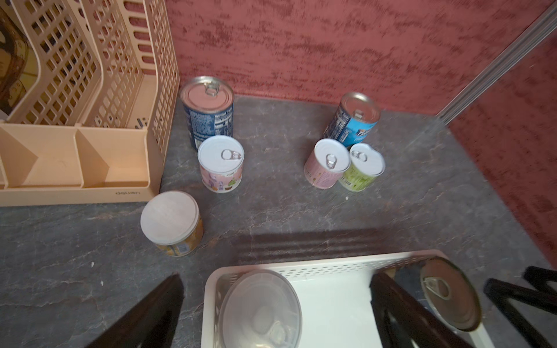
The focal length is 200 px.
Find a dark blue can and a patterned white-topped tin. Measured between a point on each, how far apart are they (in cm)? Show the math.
Dark blue can: at (208, 114), depth ≈ 30.6 cm
Patterned white-topped tin: at (220, 164), depth ≈ 31.9 cm
Difference in the image plane ≈ 7.4 cm
Depth difference = 31.9 - 30.6 = 1.3 cm
Total distance = √(difference in the image plane² + depth difference²) = √(7.4² + 1.3²) = 7.5 cm
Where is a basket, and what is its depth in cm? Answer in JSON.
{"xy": [332, 261], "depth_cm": 25.7}
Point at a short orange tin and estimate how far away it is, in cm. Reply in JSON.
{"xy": [171, 222], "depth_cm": 24.3}
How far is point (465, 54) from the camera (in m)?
0.531
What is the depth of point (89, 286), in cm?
25.2
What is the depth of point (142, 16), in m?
0.379
